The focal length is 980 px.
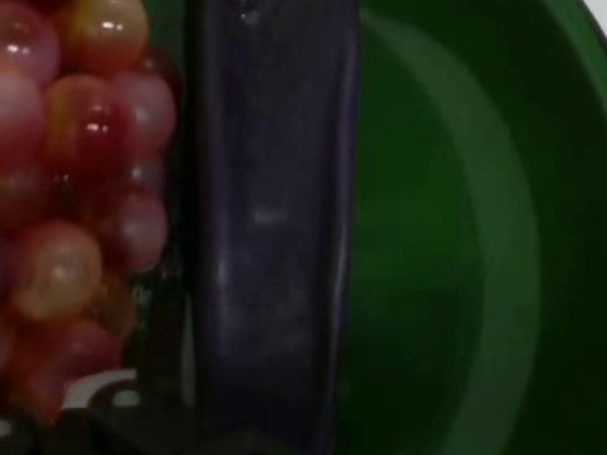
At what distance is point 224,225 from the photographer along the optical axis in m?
0.204

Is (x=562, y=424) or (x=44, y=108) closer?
(x=44, y=108)

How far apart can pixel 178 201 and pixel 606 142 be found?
9.8 centimetres

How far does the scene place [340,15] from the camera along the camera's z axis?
0.214 metres

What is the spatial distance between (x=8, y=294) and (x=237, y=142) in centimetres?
5.7

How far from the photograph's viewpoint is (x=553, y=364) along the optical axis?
0.776 feet

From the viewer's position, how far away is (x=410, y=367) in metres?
0.240

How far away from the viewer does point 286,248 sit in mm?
206

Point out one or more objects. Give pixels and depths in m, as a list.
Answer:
- eggplant [271, 181]: 0.207 m
- green plate [491, 216]: 0.244 m

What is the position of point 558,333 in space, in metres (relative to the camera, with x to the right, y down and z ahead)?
(0.060, 0.025, 0.237)

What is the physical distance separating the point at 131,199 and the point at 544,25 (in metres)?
0.104

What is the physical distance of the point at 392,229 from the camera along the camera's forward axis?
0.796ft

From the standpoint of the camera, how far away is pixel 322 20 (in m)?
0.212

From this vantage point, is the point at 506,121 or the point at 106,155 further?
the point at 506,121

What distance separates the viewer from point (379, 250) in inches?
9.52

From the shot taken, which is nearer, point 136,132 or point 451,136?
point 136,132

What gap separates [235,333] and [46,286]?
0.138ft

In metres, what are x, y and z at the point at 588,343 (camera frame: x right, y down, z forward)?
(0.065, 0.026, 0.231)
